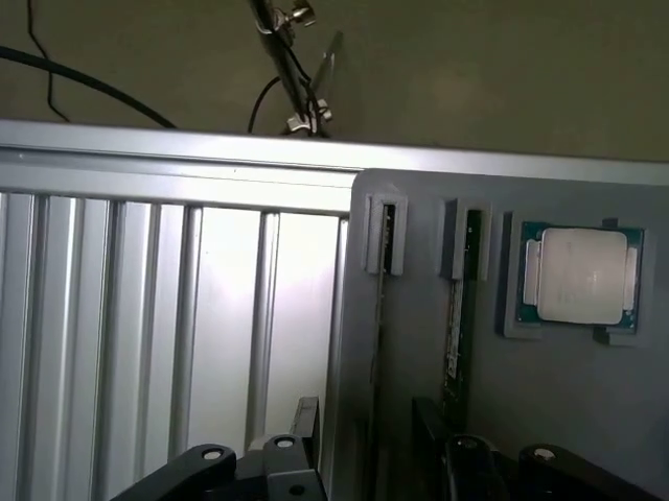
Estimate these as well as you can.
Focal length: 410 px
> In this picture, how far from the camera is the surface at (551, 119)?
a: 1030 millimetres
b: 2042 millimetres
a
> Is the surface at (82, 355) less than 100 millimetres away from where the picture was taken?
a: Yes
b: No
b
> Estimate the true distance between the surface at (153, 299) and the surface at (67, 253).
a: 50 millimetres
b: 24 millimetres
a
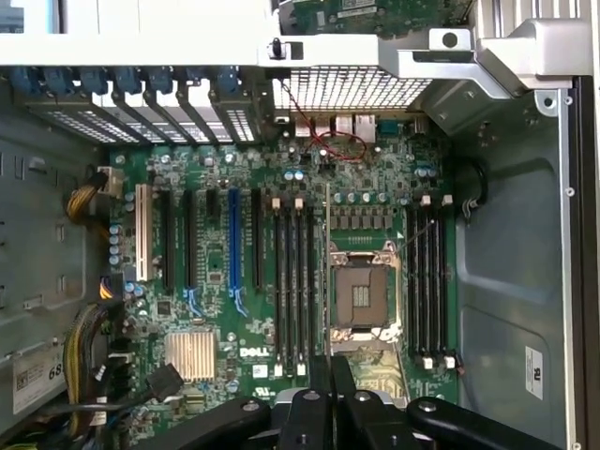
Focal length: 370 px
> In this picture, how far from the camera is the surface at (413, 377)?
a: 347 millimetres
b: 635 millimetres
c: 189 millimetres
a
> Is the surface at (244, 202) less than 160 millimetres away from where the picture was taken?
a: No
b: Yes
a
> Estimate the true distance between the surface at (244, 202) and the surface at (578, 26).
a: 265 millimetres
b: 513 millimetres
c: 71 millimetres
d: 137 millimetres
a
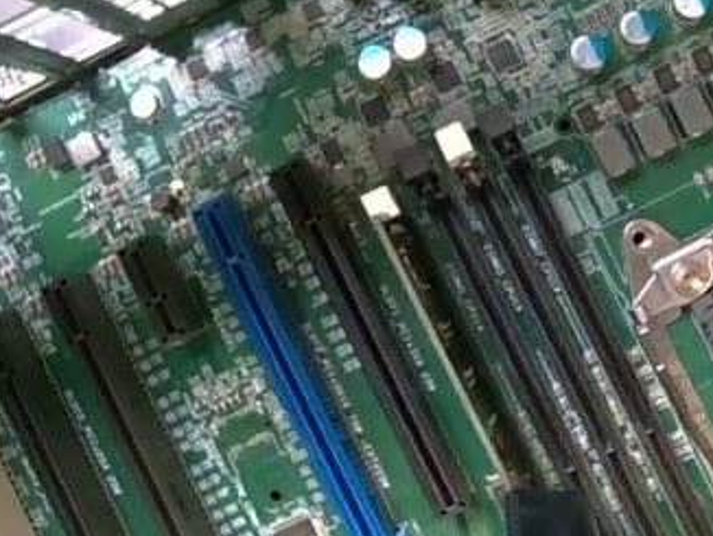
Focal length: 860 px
> In this picture, how far from the camera is the surface at (670, 281)?
a: 100 millimetres
b: 192 millimetres
b
> Is the surface at (322, 394) less than 400 millimetres away from where the picture was taken?
a: No
b: Yes
b
> Estimate the true distance between the surface at (456, 523) and the surface at (204, 364).
a: 115 millimetres
b: 72 millimetres
b
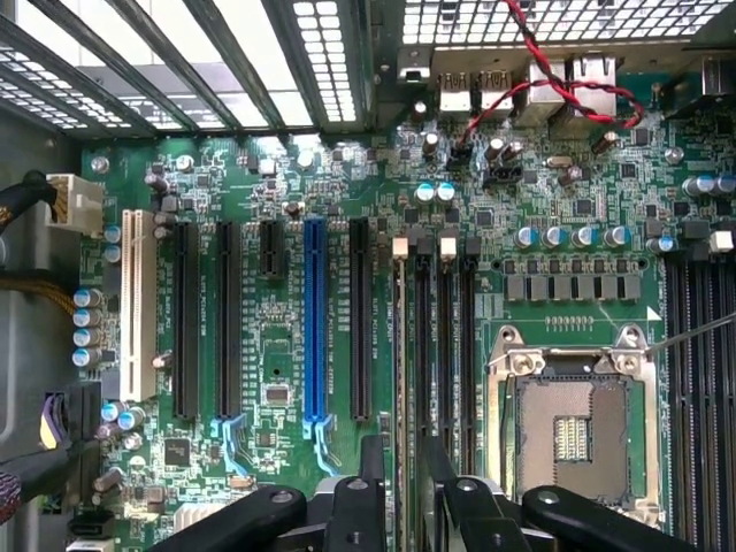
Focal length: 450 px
> In this picture, how far from the camera is the surface at (47, 66)?
a: 153 millimetres
b: 311 millimetres
c: 1288 millimetres
d: 633 millimetres
a
> Is the surface at (506, 313) less than 100 millimetres away from where the picture was taken?
a: Yes
b: No
b
> Estimate the true distance between the surface at (399, 40) and the surface at (659, 250).
a: 145 millimetres
b: 318 millimetres
a
